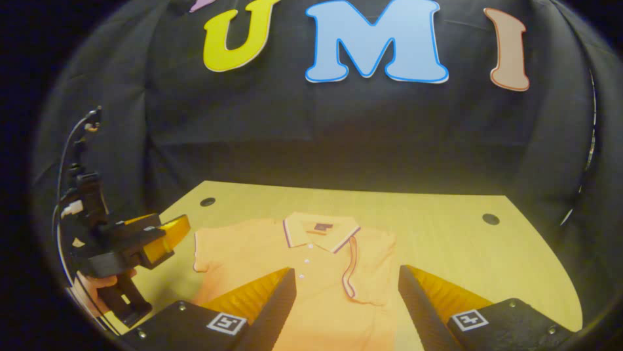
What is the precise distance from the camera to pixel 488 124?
395mm

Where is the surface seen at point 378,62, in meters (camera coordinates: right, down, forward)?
(0.146, -0.309, 0.416)

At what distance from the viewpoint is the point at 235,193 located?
2.093ft

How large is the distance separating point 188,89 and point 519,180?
1.160 meters

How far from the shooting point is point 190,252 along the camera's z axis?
390 mm

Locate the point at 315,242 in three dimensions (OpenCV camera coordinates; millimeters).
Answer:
(5, 151, 401)

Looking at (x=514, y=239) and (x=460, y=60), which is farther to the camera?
(x=460, y=60)

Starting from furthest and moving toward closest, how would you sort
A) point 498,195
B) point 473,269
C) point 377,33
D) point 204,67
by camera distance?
point 204,67, point 498,195, point 377,33, point 473,269

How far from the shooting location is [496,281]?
218 millimetres

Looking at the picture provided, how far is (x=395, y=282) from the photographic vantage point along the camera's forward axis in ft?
0.944

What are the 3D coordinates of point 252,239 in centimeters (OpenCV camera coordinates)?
(-13.2, 15.3, 42.6)

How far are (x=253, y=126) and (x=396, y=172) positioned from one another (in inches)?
17.27

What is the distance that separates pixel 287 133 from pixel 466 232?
541mm

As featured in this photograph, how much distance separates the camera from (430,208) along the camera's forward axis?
474 millimetres

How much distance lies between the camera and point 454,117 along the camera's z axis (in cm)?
42.0

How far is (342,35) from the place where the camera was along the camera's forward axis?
0.406 metres

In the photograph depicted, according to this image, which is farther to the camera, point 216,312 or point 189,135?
point 189,135

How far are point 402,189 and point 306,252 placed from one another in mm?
360

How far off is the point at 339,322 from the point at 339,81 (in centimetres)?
55.8

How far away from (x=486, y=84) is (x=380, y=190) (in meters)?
0.466

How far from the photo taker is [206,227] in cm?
48.0

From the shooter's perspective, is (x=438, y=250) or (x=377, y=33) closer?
(x=438, y=250)

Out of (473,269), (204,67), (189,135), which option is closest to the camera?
(473,269)
